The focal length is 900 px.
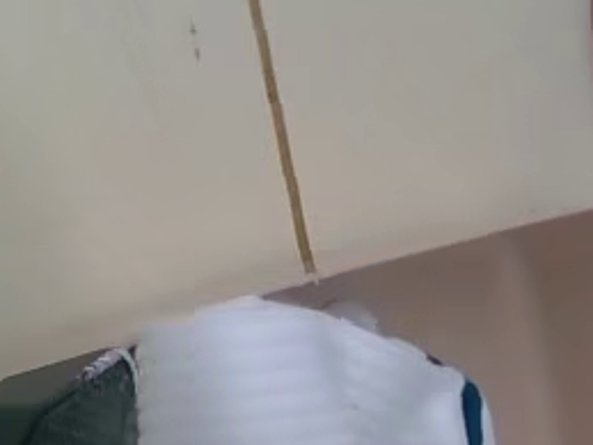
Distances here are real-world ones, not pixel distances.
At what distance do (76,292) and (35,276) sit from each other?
0.039 ft

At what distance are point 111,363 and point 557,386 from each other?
0.284 metres

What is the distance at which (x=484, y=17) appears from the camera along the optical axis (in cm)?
34.9

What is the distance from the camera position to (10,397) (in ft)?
0.255

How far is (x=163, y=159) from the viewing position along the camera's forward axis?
261 mm

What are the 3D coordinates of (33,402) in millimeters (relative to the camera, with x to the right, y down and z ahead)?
(-22, 15, 75)

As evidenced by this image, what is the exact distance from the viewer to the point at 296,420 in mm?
113

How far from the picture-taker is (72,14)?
0.248 m

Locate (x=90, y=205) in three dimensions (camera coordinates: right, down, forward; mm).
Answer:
(-55, -4, 245)

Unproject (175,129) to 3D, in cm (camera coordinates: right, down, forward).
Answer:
(-3.5, -2.6, 26.4)

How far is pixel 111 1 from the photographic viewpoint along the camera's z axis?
25.5cm

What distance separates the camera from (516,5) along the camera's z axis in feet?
1.186

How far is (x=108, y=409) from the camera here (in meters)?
0.093

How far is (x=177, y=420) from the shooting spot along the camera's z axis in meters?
0.110
